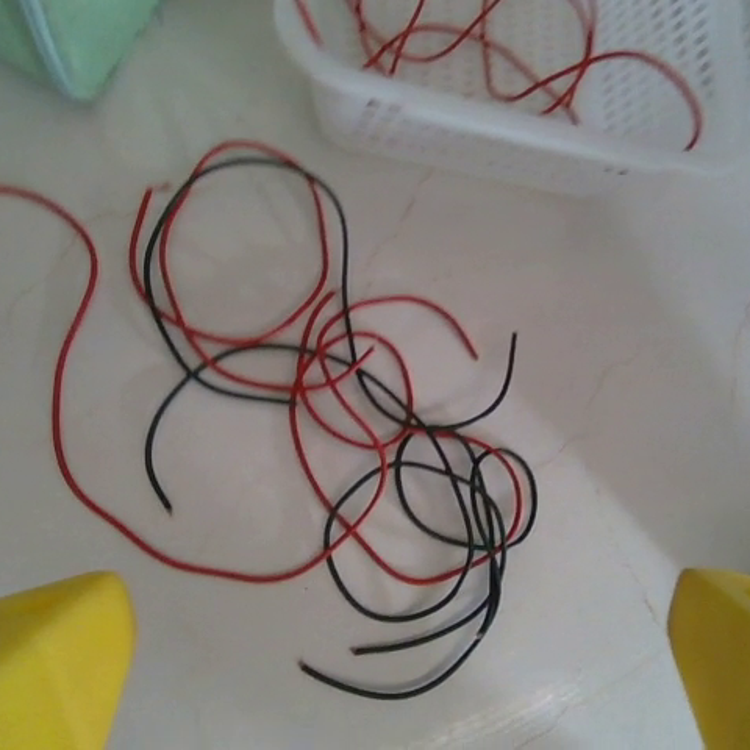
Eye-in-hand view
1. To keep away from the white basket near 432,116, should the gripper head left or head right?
left
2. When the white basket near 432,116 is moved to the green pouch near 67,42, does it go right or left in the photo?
left
